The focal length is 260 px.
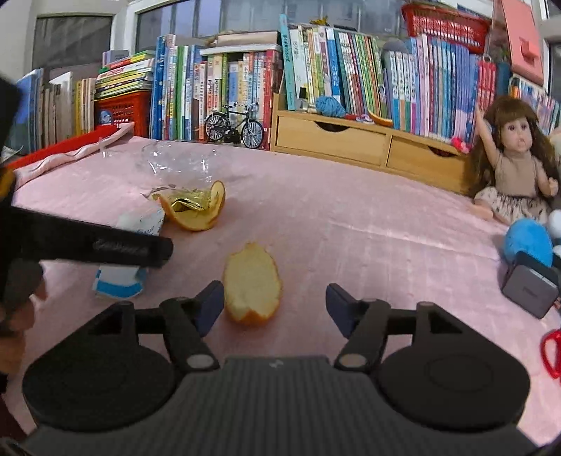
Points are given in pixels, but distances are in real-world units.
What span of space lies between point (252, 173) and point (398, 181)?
0.265m

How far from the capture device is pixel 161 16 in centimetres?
73.6

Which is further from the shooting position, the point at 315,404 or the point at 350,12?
the point at 350,12

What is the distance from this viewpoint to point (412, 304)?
181mm

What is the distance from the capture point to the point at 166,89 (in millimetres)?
581

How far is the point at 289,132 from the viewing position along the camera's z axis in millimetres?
548

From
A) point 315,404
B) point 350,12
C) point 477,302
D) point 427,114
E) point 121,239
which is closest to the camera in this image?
point 315,404

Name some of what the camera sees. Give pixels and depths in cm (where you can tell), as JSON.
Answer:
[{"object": "doll", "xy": [515, 165]}, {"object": "blue plush", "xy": [529, 242]}, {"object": "paper bag", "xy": [121, 281], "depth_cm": 16.6}, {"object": "grey box", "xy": [529, 289]}]

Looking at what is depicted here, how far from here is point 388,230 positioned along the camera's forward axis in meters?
0.279

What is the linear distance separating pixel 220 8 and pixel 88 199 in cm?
84.7

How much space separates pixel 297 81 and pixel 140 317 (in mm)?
589

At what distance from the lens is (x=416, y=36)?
394 millimetres

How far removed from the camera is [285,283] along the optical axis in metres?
0.197

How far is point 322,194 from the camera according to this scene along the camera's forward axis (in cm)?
35.2

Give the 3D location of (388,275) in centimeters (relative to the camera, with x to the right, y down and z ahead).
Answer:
(9.7, 4.5, 21.1)

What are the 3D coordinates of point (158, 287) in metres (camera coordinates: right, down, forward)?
(-0.090, 0.048, 0.180)

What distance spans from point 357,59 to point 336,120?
167 mm

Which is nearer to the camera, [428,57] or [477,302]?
[477,302]
